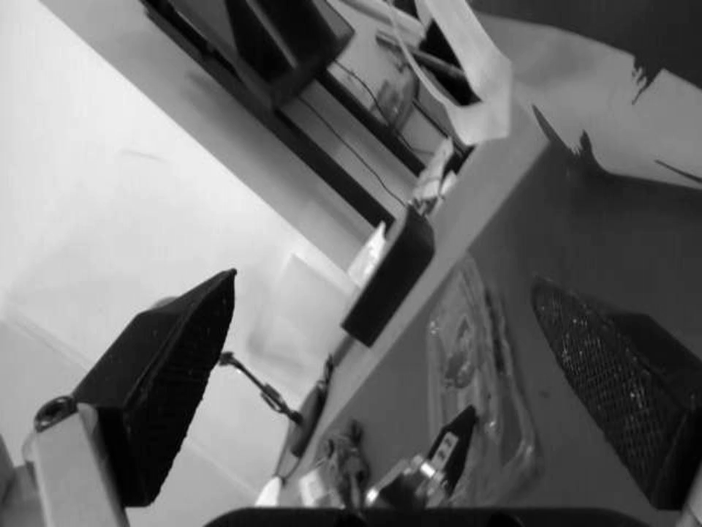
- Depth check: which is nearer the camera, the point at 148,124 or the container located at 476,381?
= container located at 476,381
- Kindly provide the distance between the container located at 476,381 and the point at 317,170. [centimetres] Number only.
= 67.7
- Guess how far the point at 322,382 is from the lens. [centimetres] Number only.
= 94.9
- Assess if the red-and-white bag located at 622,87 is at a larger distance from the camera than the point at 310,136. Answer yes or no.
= No.
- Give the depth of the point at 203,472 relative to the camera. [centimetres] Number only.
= 135.1
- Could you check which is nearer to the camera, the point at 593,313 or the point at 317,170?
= point at 593,313
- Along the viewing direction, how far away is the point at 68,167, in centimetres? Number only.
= 92.4
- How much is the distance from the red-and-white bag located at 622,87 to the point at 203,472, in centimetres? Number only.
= 152.0
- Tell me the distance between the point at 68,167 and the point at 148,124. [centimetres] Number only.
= 27.7
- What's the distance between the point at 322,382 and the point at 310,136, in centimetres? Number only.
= 52.8
